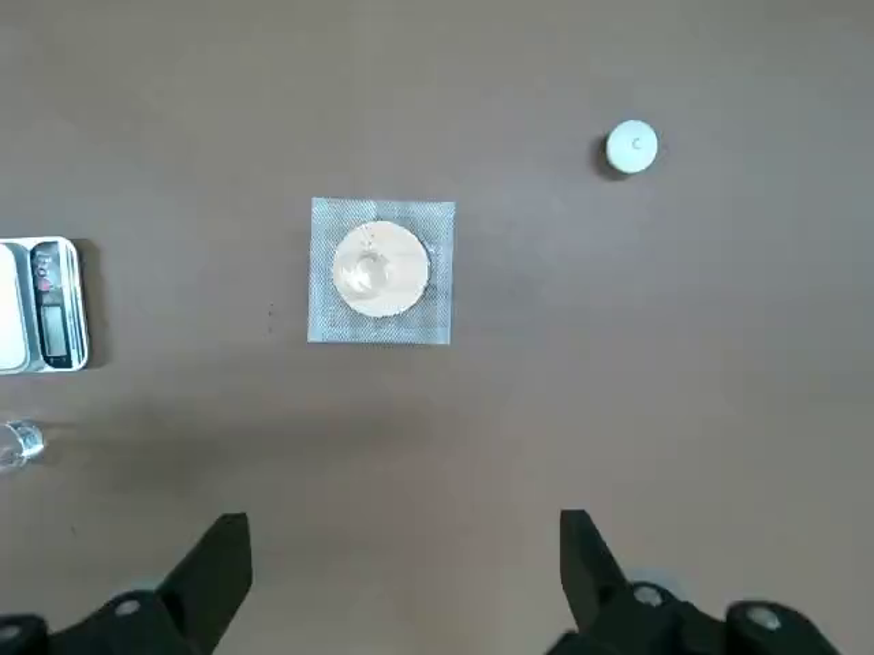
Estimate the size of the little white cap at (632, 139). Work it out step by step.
Actual size ≈ 5.2 cm
Edge pixels: (632, 120), (632, 172)
Size in pixels = 172 − 120 = 52 px
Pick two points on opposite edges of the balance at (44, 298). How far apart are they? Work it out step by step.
Actual size ≈ 14.8 cm
Edge pixels: (44, 238), (44, 371)
Size in pixels = 371 − 238 = 133 px
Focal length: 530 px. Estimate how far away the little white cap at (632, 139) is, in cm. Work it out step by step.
Depth = focal length × actual size ÷ size in pixels = 530 × 5.2 ÷ 52 = 53.0 cm
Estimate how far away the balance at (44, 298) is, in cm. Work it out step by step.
Depth = focal length × actual size ÷ size in pixels = 530 × 14.8 ÷ 133 = 59.0 cm
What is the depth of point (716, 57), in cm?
56.0
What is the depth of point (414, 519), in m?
0.616
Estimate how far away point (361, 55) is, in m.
0.568
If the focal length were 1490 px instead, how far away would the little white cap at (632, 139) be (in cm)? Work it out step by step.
Depth = focal length × actual size ÷ size in pixels = 1490 × 5.2 ÷ 52 = 149.0 cm
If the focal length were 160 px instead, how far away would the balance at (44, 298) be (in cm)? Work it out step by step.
Depth = focal length × actual size ÷ size in pixels = 160 × 14.8 ÷ 133 = 17.8 cm
